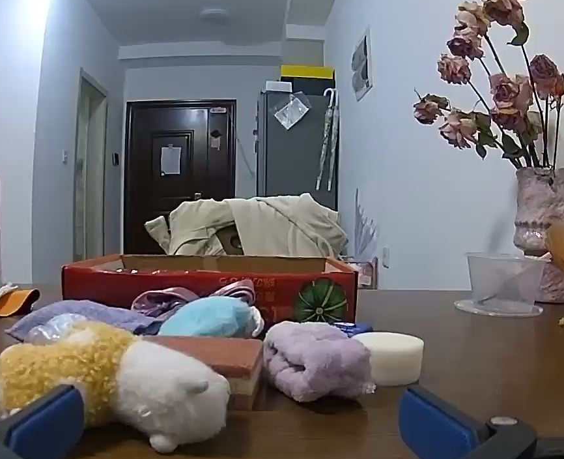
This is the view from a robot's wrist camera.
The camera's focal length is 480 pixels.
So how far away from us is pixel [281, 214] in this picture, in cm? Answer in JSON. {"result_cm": 143.6}
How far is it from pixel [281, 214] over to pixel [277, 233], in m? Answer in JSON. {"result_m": 0.059}
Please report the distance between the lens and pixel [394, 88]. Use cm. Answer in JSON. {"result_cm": 205.0}
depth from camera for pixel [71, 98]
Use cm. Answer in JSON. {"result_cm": 344.7}
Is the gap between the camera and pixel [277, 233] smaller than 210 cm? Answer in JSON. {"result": true}
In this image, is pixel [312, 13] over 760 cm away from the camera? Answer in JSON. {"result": false}
